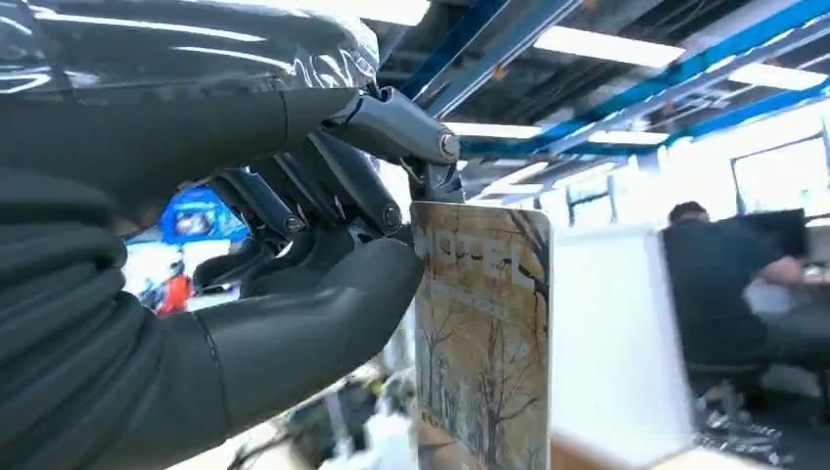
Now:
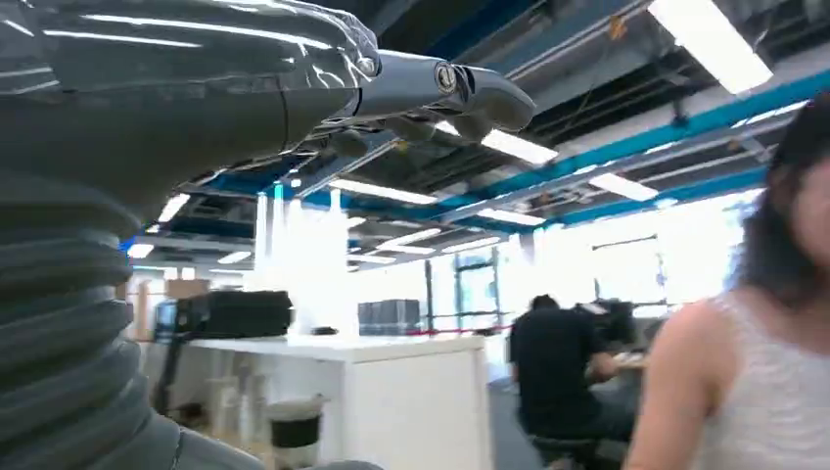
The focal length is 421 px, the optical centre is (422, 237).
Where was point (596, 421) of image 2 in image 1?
[763, 345]
